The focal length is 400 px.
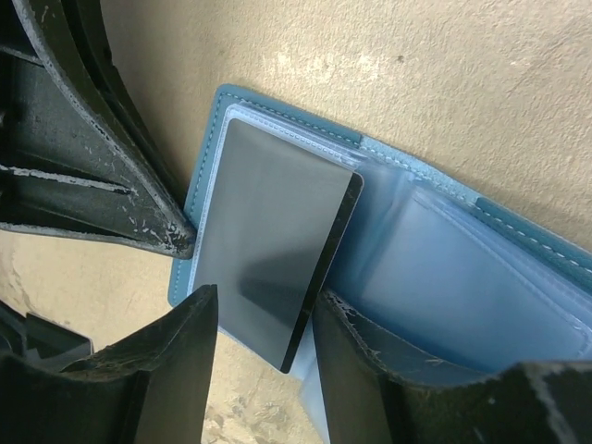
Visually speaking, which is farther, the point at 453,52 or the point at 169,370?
the point at 453,52

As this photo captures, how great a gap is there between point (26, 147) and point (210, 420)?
6.30 inches

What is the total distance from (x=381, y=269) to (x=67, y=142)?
0.118m

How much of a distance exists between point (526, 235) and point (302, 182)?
0.215 ft

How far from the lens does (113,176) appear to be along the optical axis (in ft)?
0.476

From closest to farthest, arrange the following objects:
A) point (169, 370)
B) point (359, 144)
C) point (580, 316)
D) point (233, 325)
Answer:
point (169, 370)
point (580, 316)
point (359, 144)
point (233, 325)

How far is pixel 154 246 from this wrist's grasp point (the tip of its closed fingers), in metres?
0.050

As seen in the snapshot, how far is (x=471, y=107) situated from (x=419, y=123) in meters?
0.014

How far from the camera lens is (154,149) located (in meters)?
0.159

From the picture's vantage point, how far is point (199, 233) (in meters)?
0.160

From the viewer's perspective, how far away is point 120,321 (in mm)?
232

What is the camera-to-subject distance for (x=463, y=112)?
0.116m

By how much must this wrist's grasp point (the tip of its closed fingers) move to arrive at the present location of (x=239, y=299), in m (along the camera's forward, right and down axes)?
(0.009, -0.010, 0.002)

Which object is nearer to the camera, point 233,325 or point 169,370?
point 169,370

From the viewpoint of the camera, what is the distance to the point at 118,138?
13.7cm

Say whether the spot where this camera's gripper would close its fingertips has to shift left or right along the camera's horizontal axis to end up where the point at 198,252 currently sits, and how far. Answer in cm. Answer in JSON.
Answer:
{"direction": "left", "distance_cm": 2.8}

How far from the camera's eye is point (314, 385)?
0.164 m

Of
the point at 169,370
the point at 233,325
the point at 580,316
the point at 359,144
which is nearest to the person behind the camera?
the point at 169,370

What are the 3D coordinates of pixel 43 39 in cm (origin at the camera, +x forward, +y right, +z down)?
(11.4, -7.5, -5.4)

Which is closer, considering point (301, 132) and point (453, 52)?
point (453, 52)

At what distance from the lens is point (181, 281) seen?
0.176 m

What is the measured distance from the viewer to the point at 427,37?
0.116m

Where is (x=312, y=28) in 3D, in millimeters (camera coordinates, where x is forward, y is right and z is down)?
(132, 5, -63)

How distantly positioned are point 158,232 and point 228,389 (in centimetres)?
9.2

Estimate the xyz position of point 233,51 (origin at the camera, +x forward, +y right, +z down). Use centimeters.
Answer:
(14.9, -2.4, -6.4)

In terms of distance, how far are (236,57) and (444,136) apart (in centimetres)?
8.0

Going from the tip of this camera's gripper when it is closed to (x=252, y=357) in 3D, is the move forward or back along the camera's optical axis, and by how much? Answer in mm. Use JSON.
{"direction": "forward", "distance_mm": 36}
